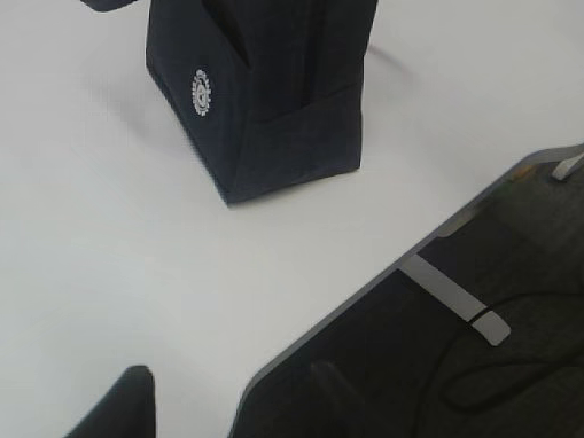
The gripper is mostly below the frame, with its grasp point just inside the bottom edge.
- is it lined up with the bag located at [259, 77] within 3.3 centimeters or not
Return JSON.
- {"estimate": false}
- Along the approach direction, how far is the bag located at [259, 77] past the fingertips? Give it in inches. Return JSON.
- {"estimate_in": 11.7}
